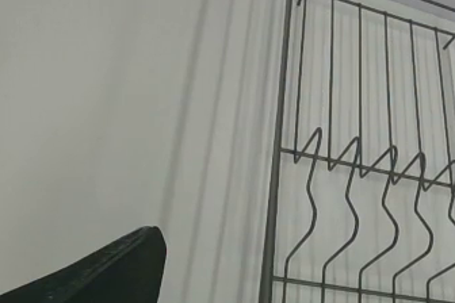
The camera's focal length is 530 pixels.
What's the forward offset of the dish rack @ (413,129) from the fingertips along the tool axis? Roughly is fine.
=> 287 mm
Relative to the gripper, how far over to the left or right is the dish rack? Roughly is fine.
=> right 101 mm
